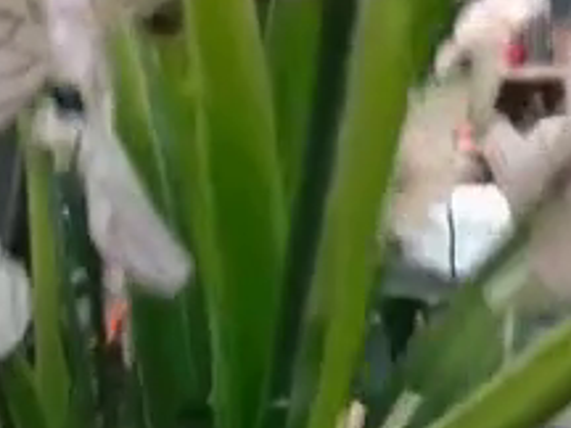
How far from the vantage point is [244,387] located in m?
0.09

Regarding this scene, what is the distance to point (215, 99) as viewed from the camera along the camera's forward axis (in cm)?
8.7

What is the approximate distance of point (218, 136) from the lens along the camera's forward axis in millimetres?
87

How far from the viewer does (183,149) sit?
0.292 ft

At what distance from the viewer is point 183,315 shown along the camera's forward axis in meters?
0.10

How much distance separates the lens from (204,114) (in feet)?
0.28
